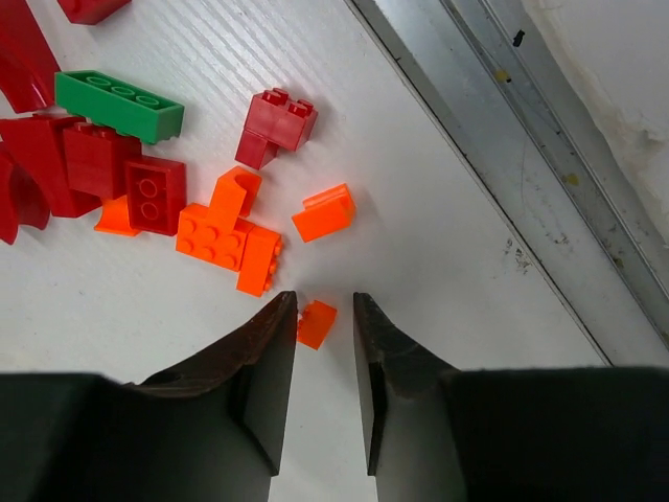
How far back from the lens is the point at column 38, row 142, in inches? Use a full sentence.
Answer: Measured from the camera, the point at column 38, row 142 is 5 inches away.
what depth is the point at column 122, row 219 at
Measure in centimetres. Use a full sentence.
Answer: The camera sees the point at column 122, row 219 at a depth of 14 centimetres.
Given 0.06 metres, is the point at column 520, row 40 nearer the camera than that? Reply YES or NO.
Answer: NO
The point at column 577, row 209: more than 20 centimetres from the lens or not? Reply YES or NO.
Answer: NO
